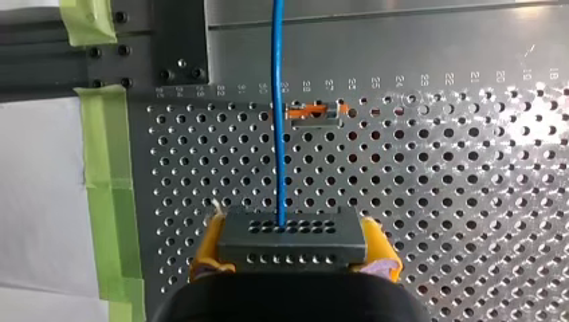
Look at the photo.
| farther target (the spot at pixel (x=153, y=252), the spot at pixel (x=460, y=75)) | the spot at pixel (x=153, y=252) |
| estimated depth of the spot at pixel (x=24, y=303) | 17.5in |
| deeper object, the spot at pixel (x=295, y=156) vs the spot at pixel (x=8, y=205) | the spot at pixel (x=8, y=205) |
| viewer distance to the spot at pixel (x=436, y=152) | 13.7in |
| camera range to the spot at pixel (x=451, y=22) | 13.1in |
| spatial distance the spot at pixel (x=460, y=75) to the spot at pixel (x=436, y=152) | 2.6in |
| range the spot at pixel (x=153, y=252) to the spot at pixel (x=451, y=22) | 13.6in |
